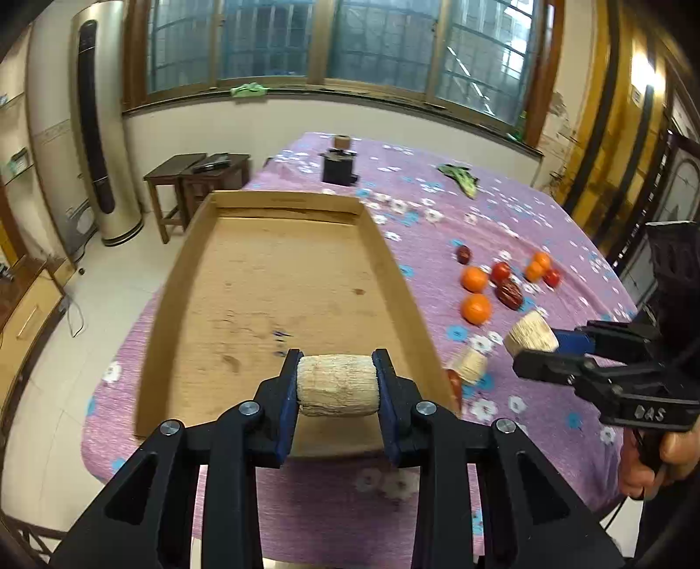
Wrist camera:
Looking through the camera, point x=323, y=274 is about 28 cm away.
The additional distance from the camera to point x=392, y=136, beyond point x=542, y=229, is 77 cm.
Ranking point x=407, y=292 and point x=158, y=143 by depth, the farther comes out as point x=158, y=143.
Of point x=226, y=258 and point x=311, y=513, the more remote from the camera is point x=226, y=258.
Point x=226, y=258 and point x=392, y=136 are 133 cm apart.
